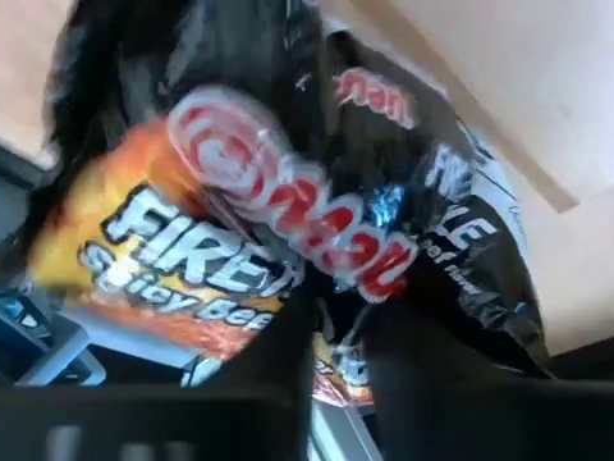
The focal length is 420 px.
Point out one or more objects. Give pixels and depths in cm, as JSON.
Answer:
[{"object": "black packet", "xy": [305, 219], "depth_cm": 7.5}]

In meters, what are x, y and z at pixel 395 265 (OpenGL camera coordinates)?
(0.017, -0.007, -0.080)

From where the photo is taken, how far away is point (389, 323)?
84mm

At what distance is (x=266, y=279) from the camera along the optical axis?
0.084m

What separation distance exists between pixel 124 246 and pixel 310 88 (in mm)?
45

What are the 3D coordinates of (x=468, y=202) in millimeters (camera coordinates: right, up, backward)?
(31, 5, -80)

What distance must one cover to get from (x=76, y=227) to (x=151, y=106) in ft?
0.093

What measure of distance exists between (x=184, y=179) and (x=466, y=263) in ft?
0.182

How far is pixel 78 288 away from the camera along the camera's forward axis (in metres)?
0.086

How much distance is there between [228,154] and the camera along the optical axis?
0.228 feet

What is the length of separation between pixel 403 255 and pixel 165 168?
0.046 metres

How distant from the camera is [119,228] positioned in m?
0.076

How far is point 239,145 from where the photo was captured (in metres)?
0.069

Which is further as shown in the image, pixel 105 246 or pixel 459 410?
pixel 105 246

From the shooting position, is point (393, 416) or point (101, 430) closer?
point (101, 430)

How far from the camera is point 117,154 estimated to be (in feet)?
0.237

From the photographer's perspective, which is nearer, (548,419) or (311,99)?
(548,419)

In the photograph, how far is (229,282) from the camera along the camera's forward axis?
3.31 inches
